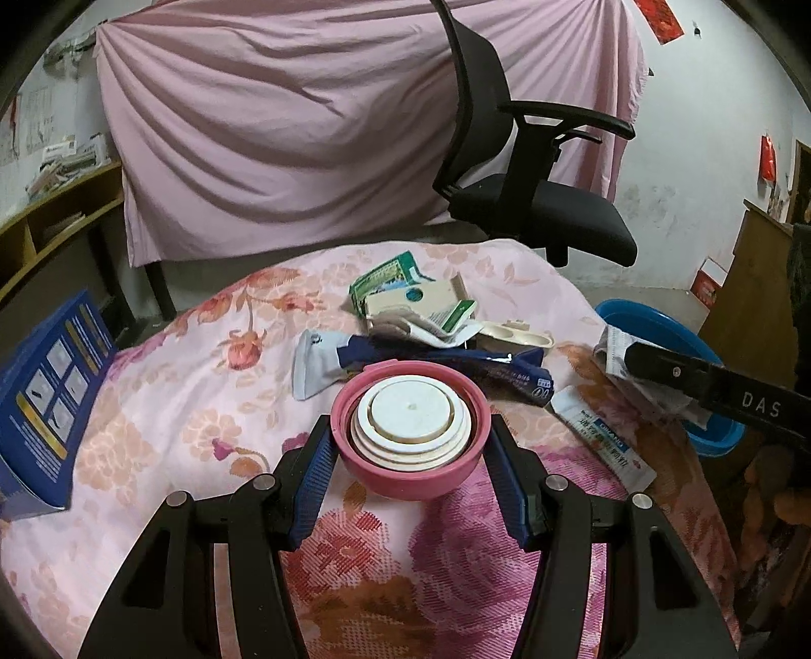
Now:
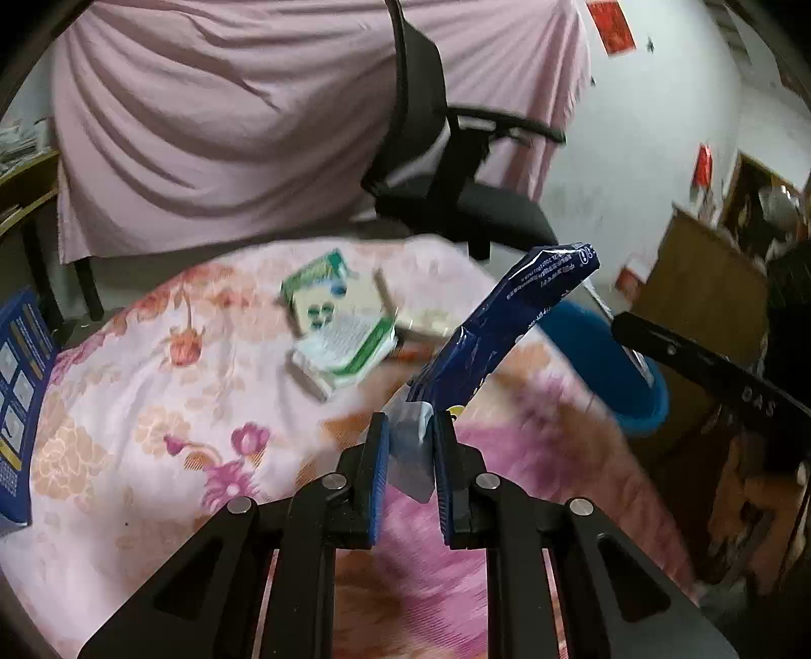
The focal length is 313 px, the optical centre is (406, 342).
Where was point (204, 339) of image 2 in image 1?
[264, 342]
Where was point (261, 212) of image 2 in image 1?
[335, 216]
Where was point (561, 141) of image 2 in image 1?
[630, 135]
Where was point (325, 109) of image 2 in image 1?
[390, 113]
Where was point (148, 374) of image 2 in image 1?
[203, 376]
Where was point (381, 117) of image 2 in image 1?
[448, 119]
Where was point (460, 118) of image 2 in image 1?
[527, 117]
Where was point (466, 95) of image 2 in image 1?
[529, 92]
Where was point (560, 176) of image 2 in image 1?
[632, 175]
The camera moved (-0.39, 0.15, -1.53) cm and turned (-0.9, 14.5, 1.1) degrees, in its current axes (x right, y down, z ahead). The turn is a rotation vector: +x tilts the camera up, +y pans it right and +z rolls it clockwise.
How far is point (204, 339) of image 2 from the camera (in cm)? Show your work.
In image 1: (264, 342)
Lens distortion: too large to triangulate
Depth by eye ≈ 18.8 cm
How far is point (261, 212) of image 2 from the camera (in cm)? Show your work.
In image 1: (335, 216)
Lens distortion: too large to triangulate
Depth by eye ≈ 83.8 cm
